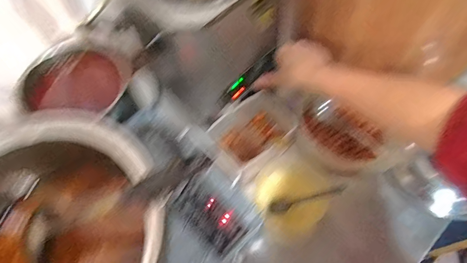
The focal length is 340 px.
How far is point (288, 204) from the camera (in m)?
0.52
